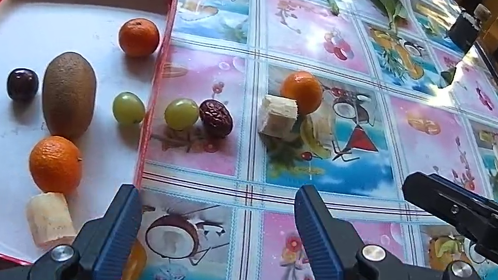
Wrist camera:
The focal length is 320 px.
If the kiwi started tipping sideways toward the green grape at (182, 111), which side of the kiwi, left or right as the camera sees it, would need a brace? Right.
Moving the green grape at (182, 111) only sideways to close the gap with the kiwi, does it go left or right? Left.
